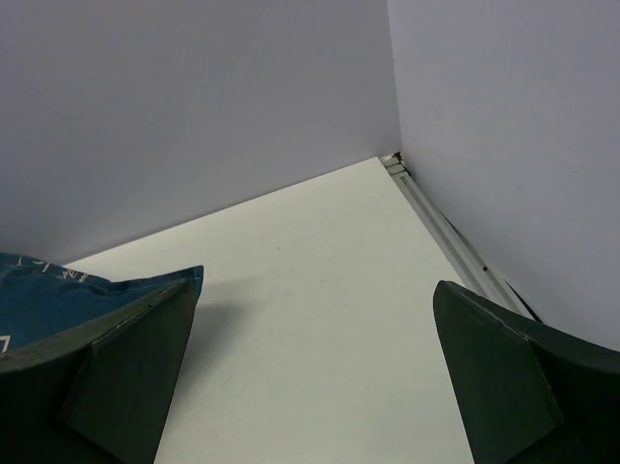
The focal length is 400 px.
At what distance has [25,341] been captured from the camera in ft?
1.614

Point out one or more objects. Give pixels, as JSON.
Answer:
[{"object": "pillowcase", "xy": [52, 294]}]

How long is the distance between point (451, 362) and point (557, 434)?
0.181 ft

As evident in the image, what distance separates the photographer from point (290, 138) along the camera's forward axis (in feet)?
2.563

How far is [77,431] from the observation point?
0.258ft

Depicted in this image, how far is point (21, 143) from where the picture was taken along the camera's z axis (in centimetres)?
68.3

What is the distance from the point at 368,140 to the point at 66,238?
2.170 feet

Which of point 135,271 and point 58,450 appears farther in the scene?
point 135,271

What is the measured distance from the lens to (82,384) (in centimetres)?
8.0

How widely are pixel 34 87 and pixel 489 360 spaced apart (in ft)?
2.504

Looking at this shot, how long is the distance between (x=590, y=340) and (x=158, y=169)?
2.402ft

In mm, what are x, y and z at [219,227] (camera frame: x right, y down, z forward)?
(-183, -8, 811)

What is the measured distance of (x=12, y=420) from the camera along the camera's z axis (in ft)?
0.205

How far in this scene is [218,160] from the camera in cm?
78.1

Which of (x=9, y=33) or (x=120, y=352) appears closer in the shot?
(x=120, y=352)

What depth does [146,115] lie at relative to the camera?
0.694 meters

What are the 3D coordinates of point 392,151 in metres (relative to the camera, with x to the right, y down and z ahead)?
(0.177, -0.172, 0.847)

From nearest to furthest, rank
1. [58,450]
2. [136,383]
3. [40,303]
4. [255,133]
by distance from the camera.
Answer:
1. [58,450]
2. [136,383]
3. [40,303]
4. [255,133]
